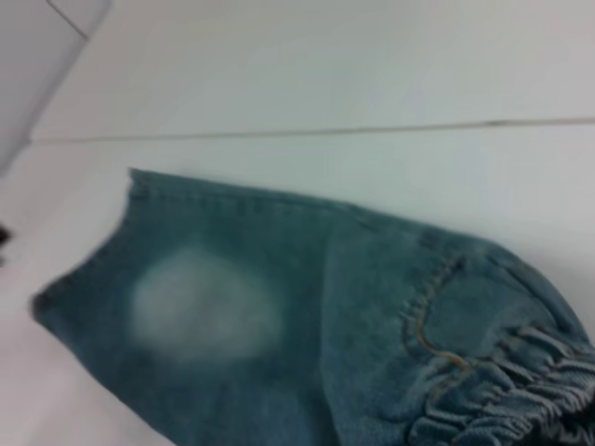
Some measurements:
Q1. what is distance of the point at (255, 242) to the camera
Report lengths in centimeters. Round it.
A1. 47 cm.

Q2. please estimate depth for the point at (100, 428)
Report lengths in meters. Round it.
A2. 0.45 m.

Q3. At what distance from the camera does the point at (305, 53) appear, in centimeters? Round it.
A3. 58 cm.

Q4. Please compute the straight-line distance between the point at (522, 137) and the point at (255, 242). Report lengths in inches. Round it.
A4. 9 in.

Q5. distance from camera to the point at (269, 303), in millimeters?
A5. 429 mm.

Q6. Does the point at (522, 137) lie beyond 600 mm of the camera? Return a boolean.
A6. False

